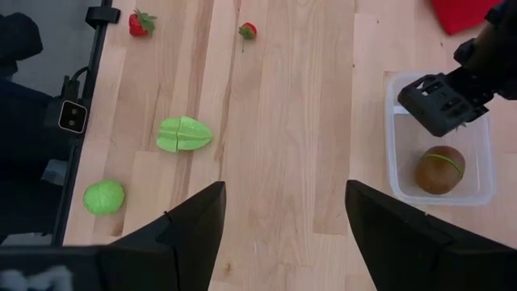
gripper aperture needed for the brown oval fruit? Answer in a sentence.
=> The width across the brown oval fruit works out to 2.6 inches.
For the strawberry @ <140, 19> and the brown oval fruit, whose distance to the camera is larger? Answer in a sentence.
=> Of the strawberry @ <140, 19> and the brown oval fruit, the one sitting further away is the strawberry.
